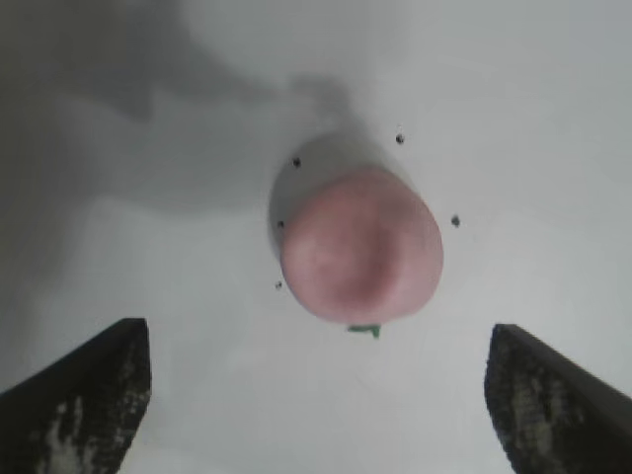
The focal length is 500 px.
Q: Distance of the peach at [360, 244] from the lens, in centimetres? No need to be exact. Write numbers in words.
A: Eighteen centimetres.
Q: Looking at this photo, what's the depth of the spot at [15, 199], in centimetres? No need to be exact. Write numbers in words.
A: Twenty-two centimetres.
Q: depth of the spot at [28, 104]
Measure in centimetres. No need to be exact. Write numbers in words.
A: Twenty-one centimetres.
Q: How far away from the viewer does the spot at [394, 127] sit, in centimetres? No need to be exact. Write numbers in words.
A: Twenty-one centimetres.
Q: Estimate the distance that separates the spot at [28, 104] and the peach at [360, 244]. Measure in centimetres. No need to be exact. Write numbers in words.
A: Fifteen centimetres.
